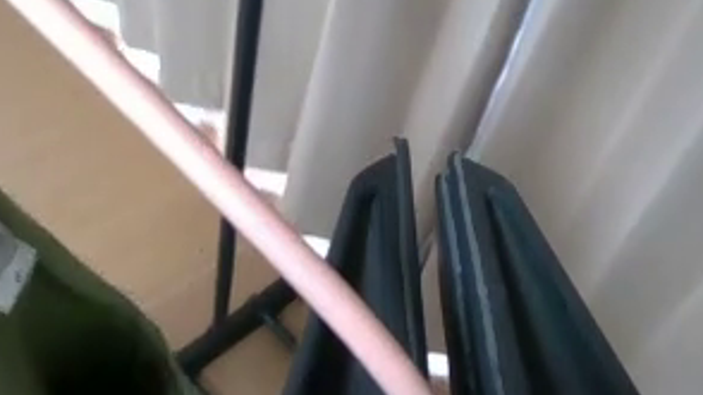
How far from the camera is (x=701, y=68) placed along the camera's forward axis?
0.63m

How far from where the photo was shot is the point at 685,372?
2.832ft

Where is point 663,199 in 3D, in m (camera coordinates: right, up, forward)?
(0.301, -0.003, 0.738)

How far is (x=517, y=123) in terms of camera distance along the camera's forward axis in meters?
0.80

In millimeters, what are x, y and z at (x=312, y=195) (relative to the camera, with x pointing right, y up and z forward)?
(-57, 3, 1182)

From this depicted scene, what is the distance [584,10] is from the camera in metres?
0.67

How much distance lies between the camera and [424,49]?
81.0 cm

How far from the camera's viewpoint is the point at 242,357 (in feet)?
3.67

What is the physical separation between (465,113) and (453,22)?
0.379ft

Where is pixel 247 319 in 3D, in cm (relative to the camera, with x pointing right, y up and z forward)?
(-15.1, -18.1, 115.0)

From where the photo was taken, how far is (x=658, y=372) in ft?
2.93

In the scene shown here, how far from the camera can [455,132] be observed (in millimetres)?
859

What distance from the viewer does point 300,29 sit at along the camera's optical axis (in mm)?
957
